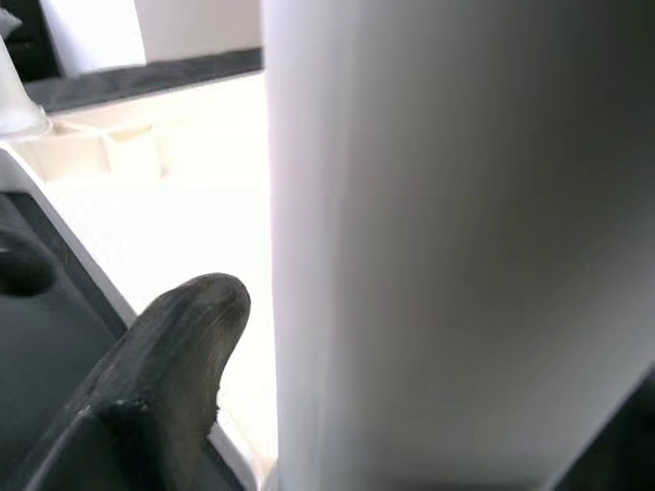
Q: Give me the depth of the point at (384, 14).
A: 45 mm
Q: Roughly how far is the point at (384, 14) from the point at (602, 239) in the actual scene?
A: 38 mm
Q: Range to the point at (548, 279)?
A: 56 mm
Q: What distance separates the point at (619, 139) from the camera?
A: 46 mm
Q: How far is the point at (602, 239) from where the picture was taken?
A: 52 mm
